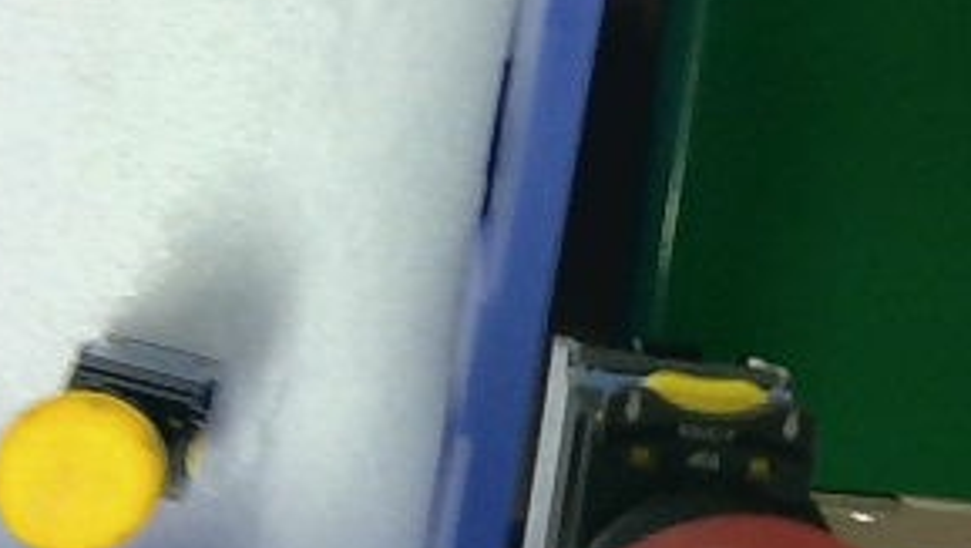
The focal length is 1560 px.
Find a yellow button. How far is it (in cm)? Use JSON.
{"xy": [82, 462], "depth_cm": 38.2}
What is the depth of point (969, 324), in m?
0.406
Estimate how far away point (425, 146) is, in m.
0.425
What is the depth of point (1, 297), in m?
0.415
